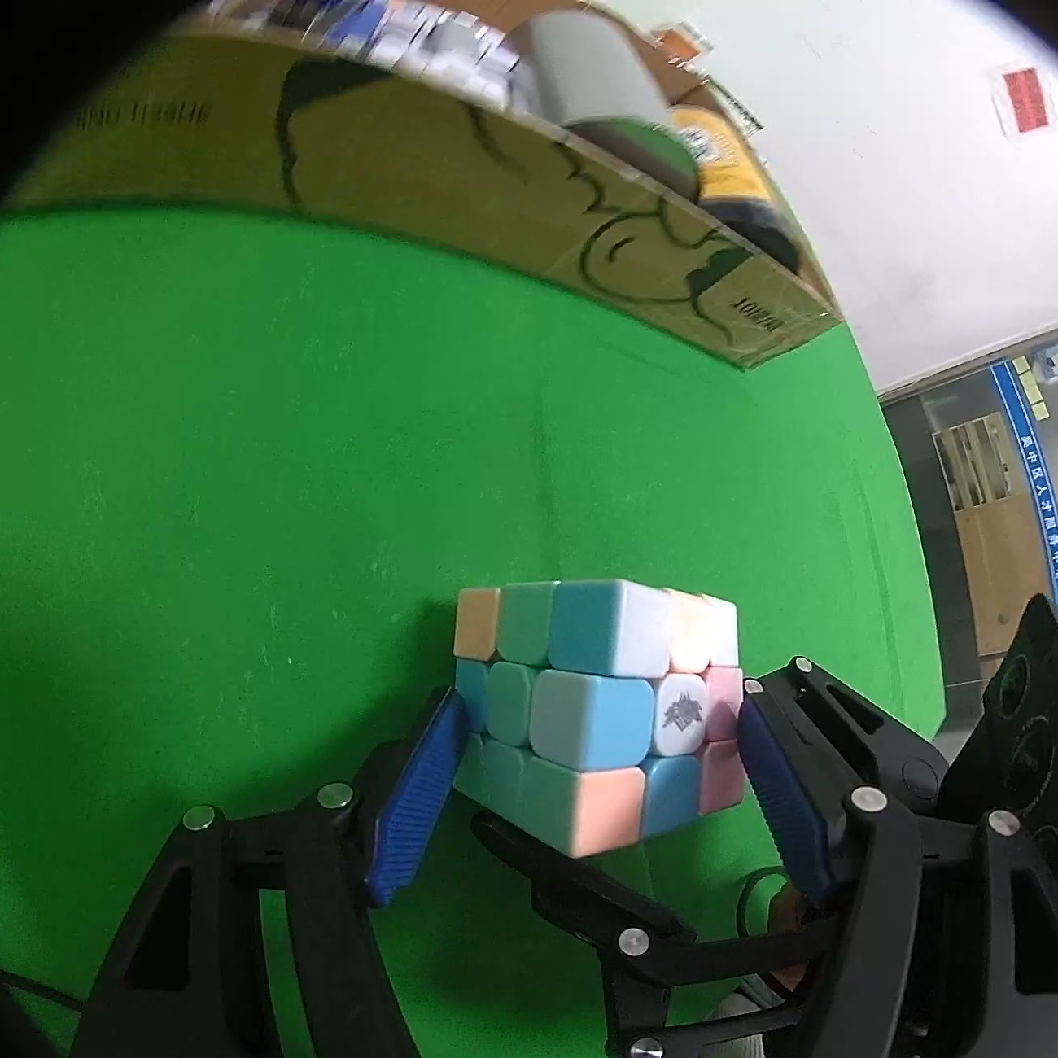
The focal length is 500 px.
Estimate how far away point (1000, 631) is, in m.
1.684
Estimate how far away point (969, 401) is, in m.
1.792
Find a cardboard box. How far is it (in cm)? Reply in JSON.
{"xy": [500, 177], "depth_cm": 13.6}
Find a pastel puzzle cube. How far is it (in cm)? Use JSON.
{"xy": [586, 721], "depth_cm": 8.4}
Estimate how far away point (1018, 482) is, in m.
1.624
